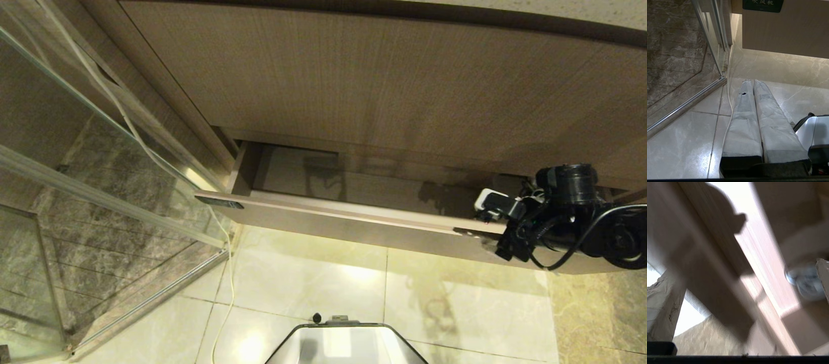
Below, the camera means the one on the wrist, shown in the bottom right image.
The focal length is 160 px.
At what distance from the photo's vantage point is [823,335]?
36.0 centimetres

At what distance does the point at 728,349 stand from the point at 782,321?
0.868ft

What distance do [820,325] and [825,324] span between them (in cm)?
1.3

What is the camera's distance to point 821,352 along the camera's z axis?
341 mm

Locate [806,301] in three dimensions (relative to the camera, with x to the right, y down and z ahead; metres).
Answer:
(0.180, 0.074, 0.430)

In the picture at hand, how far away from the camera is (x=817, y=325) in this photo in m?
0.38

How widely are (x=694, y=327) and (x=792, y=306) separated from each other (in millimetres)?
489

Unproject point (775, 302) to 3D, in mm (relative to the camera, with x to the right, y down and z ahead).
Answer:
(96, 75, 417)

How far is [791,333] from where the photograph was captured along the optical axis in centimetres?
39.7

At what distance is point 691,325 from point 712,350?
173 mm

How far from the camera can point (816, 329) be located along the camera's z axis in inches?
14.77

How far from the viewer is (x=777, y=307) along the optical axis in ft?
1.40

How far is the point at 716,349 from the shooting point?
61.2 centimetres

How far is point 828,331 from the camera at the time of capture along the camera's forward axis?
359 mm

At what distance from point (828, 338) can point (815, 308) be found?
79mm

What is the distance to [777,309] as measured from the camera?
1.411 ft

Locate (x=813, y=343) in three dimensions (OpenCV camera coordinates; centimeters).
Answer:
(16.6, 15.7, 35.8)
